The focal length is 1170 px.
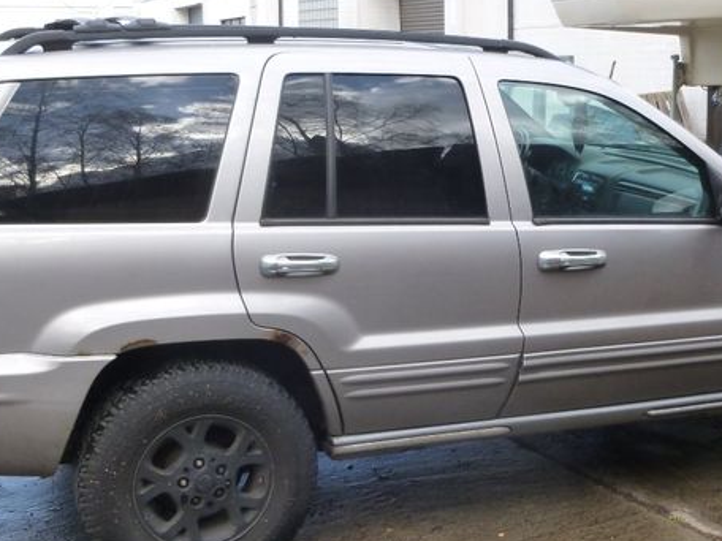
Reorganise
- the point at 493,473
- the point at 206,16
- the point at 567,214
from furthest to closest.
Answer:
the point at 206,16 → the point at 493,473 → the point at 567,214

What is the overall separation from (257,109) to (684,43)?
869 cm

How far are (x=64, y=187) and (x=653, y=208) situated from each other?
2220 millimetres

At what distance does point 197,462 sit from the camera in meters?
3.91

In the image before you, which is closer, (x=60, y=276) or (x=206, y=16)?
(x=60, y=276)

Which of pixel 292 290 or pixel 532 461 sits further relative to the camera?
pixel 532 461

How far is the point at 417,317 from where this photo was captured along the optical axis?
409cm

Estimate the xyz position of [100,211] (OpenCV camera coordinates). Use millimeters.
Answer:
(-835, -192, 3779)

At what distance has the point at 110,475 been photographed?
12.4ft

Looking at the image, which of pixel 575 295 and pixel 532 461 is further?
pixel 532 461

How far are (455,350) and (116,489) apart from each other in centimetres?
124

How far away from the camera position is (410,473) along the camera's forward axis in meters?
5.18

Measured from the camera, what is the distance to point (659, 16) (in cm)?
1027

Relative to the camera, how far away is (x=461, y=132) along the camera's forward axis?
4.24m

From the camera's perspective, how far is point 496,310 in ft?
13.8

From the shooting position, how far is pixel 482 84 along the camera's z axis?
170 inches

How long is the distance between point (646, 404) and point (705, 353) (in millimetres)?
307

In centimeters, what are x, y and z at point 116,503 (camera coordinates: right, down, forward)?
(-79, 75, 381)

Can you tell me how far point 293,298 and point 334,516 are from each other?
3.94ft

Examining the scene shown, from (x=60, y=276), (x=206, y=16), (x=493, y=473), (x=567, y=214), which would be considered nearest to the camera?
(x=60, y=276)

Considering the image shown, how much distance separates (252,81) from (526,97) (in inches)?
43.0

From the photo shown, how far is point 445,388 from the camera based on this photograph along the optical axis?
4.17 metres

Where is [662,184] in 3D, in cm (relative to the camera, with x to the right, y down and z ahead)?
(119, -34, 455)
